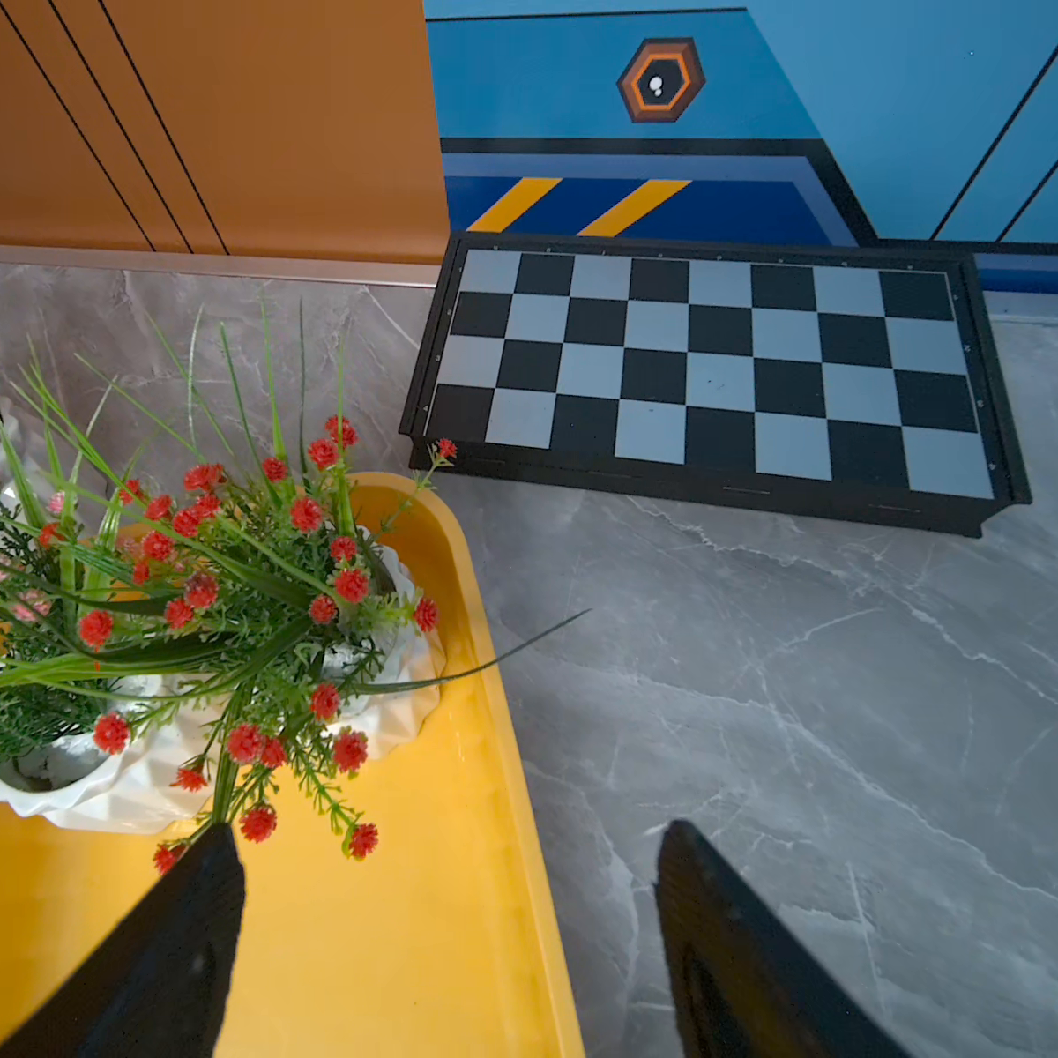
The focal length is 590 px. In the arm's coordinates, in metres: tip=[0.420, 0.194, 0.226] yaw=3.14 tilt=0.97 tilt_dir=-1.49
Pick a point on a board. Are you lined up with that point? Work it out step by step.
Board: at (711, 368)
Spot straight below the gripper: (506, 861)
Error right in the image ≈ 0.127 m
Error up in the image ≈ 0.231 m
Image right, in the arm's axes = (cos(yaw), sin(yaw)) = (cos(3.14), sin(3.14)) = (-1.000, 0.002)
Image up, in the arm's axes = (-sin(yaw), cos(yaw)) = (-0.002, -1.000)
Move = error right × image right + error up × image up = 0.127 × (-1.000, 0.002) + 0.231 × (-0.002, -1.000) = (-0.127, -0.231) m
Goal = tip + move = (0.420, 0.194) + (-0.127, -0.231) = (0.293, -0.037) m
Length of the move = √((-0.127)² + (-0.231)²) = 0.264 m
Lined up (within 0.02 m)? 0.264 ≥ 0.02, so no
